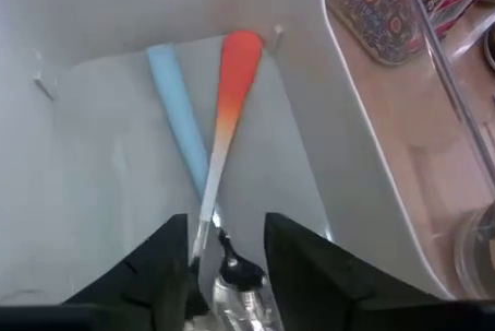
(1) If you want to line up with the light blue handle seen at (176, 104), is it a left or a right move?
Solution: left
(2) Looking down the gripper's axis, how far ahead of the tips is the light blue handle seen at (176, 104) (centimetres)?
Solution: 8.8 centimetres
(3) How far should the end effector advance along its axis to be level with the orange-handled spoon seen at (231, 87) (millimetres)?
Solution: 95 millimetres
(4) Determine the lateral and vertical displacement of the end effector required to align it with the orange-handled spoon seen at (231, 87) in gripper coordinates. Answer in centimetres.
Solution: right 0.6 centimetres / up 3.2 centimetres
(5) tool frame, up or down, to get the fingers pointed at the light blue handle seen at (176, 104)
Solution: up
